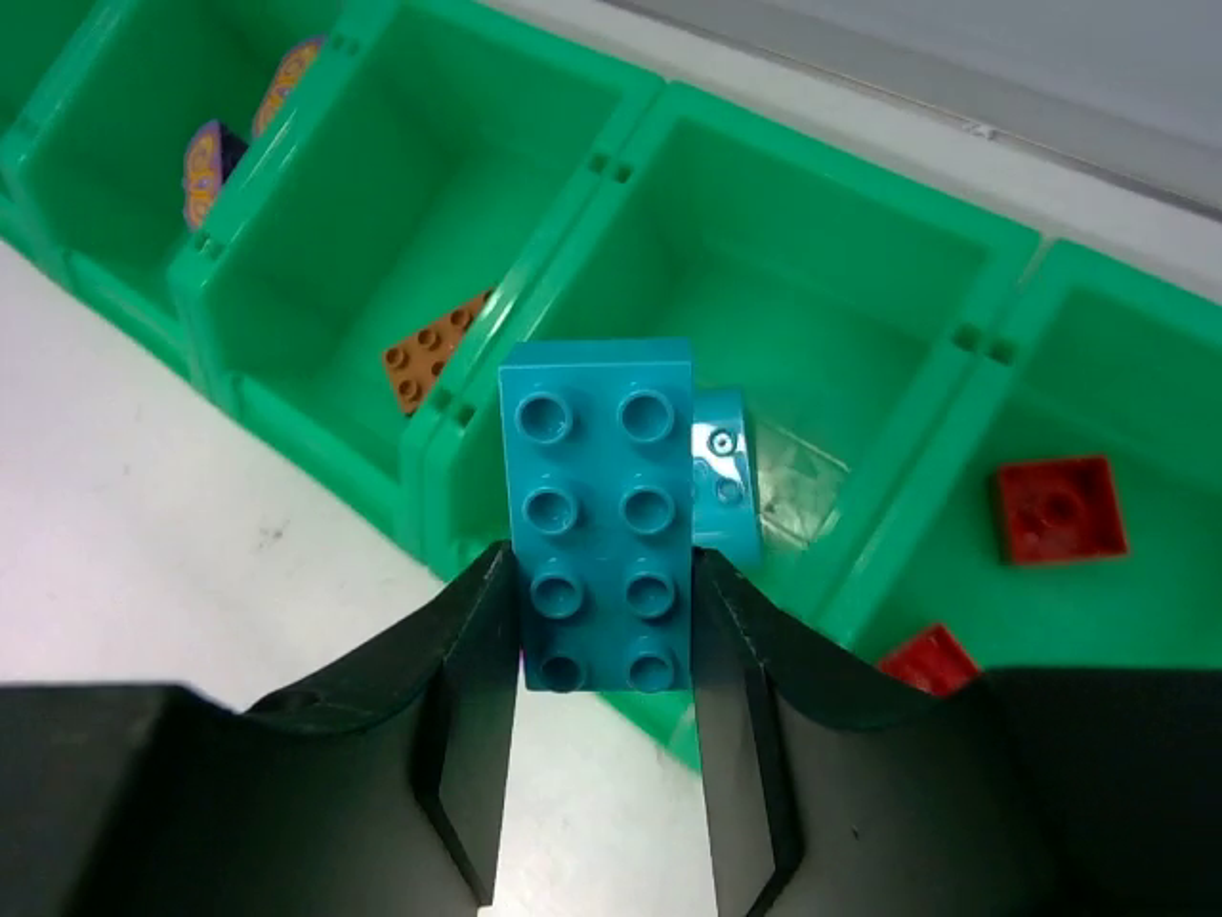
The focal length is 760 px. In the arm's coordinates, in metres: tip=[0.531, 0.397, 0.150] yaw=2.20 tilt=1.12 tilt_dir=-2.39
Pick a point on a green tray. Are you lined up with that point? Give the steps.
Green tray: pixel (1104, 362)
Where the gripper would land if lowered straight down: (604, 560)
Gap right in the picture ≈ 0.125 m
Gap up in the picture ≈ 0.063 m
Picture right, in the arm's axes = (cos(yaw), sin(yaw)) = (cos(2.20), sin(2.20)) = (-0.589, 0.808)
Picture up, in the arm's axes = (-sin(yaw), cos(yaw)) = (-0.808, -0.589)
Move = gap right · picture right + gap up · picture up = 0.125 · (-0.589, 0.808) + 0.063 · (-0.808, -0.589) = (-0.125, 0.064) m
New position = tip + move = (0.531, 0.397) + (-0.125, 0.064) = (0.406, 0.461) m
Length of the move = √((-0.125)² + 0.064²) = 0.140 m
Lined up (within 0.02 m)? 0.140 ≥ 0.02, so no
